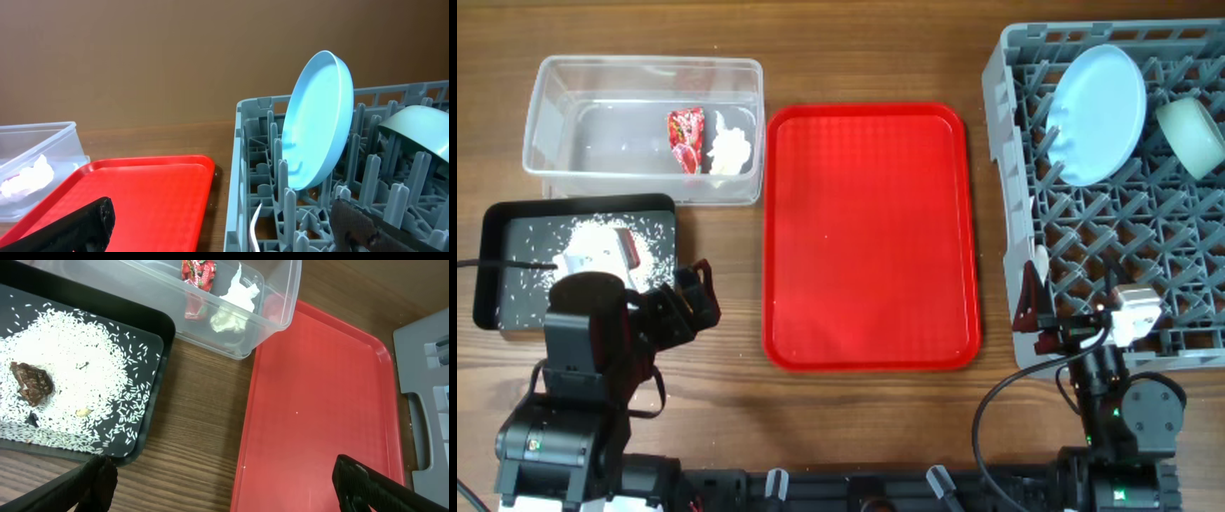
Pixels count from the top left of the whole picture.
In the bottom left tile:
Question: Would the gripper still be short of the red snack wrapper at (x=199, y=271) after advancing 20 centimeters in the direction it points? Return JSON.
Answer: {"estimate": true}

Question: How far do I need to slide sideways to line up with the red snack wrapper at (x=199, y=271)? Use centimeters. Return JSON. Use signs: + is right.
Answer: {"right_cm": -4.0}

